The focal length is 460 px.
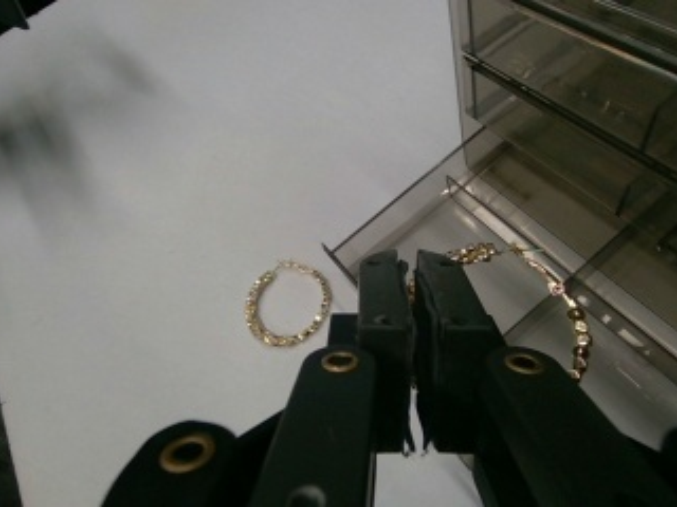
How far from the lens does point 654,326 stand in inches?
6.74

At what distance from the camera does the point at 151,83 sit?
0.367m

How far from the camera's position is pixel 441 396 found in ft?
0.230

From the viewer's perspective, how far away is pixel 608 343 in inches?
6.84

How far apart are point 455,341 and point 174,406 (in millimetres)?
189

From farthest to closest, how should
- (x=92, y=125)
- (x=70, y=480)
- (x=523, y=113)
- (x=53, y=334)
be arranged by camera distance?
(x=92, y=125) → (x=53, y=334) → (x=70, y=480) → (x=523, y=113)

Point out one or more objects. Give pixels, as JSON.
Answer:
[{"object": "thin gold chain", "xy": [557, 288]}]

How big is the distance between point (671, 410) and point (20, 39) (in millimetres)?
620

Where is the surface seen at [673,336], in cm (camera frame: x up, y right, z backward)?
(-3.2, 12.7, -16.7)

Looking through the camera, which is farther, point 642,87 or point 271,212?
point 271,212

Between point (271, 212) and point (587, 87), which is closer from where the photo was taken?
point (587, 87)

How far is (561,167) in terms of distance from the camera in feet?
0.552

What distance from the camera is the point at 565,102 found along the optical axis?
5.74 inches

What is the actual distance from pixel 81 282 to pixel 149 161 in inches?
3.60

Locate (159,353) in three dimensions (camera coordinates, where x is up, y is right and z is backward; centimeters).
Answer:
(-5.1, -9.1, -23.8)

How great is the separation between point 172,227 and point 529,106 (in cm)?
20.9

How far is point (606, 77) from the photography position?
0.126m

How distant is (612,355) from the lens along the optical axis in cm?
17.1
